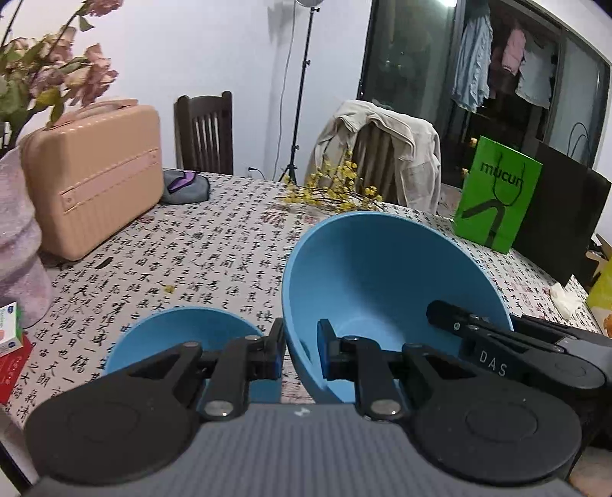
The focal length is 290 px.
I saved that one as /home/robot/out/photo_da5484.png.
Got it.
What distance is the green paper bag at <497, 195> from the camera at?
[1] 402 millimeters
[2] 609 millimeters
2
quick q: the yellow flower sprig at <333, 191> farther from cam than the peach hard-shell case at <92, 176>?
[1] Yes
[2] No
1
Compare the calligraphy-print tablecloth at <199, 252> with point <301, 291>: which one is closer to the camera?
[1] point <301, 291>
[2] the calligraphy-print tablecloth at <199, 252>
1
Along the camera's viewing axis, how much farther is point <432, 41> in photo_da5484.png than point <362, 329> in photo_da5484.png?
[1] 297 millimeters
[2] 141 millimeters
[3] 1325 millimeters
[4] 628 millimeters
3
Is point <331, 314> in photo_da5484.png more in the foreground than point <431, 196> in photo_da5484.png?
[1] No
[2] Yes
2
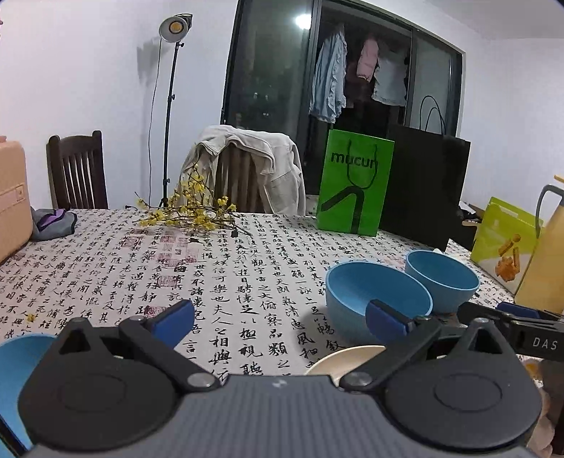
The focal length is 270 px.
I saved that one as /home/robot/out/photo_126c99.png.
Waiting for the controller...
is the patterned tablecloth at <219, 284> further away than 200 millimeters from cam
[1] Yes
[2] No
1
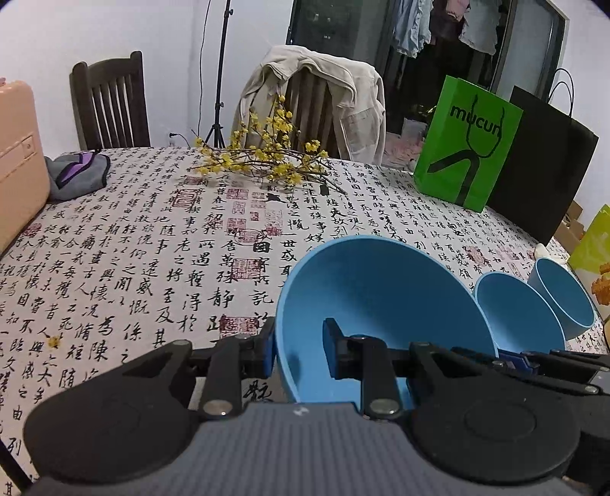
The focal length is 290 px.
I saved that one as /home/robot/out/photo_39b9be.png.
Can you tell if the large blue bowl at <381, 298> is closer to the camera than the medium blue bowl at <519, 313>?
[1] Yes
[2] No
1
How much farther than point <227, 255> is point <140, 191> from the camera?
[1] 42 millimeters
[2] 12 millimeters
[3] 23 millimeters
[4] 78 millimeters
4
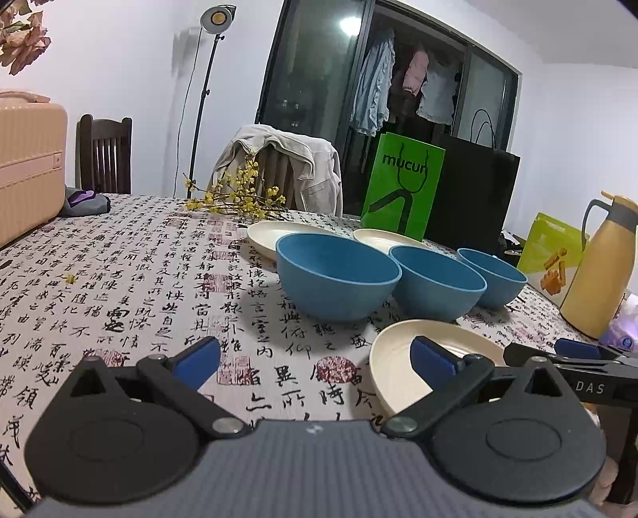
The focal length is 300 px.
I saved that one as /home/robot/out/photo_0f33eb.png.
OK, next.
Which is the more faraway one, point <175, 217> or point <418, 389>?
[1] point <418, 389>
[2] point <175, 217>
2
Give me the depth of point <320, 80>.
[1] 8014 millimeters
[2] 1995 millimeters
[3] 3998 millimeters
2
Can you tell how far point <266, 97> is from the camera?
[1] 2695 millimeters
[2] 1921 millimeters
2
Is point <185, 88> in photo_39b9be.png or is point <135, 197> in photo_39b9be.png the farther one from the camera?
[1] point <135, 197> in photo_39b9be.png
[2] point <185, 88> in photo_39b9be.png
2
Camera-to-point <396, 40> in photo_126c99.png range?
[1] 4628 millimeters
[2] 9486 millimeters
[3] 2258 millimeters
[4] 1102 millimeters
3
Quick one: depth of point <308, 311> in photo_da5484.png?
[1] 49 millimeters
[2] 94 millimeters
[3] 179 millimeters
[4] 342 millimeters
3
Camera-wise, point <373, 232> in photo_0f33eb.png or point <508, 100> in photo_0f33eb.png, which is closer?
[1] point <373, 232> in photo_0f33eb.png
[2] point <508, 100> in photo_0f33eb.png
1
